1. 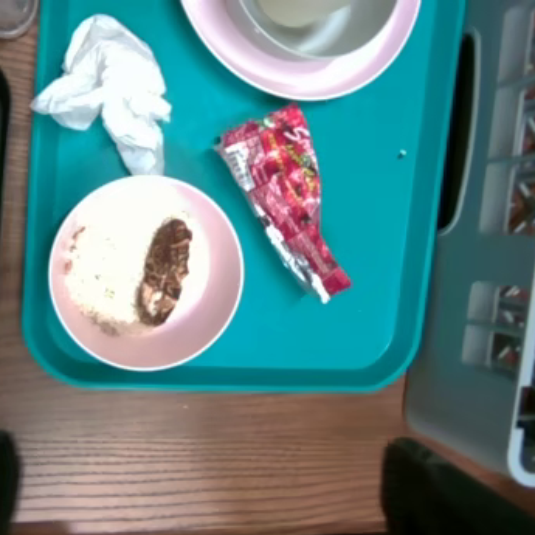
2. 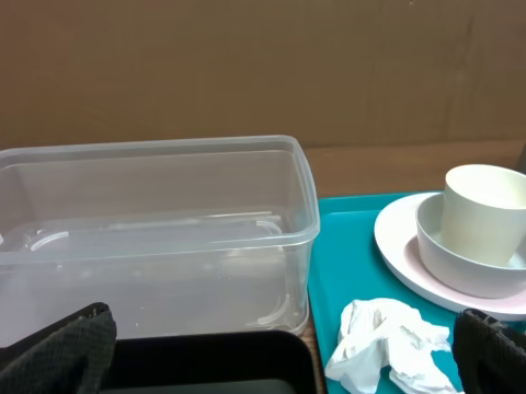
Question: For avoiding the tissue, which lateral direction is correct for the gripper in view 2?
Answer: left

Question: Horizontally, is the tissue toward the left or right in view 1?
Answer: left

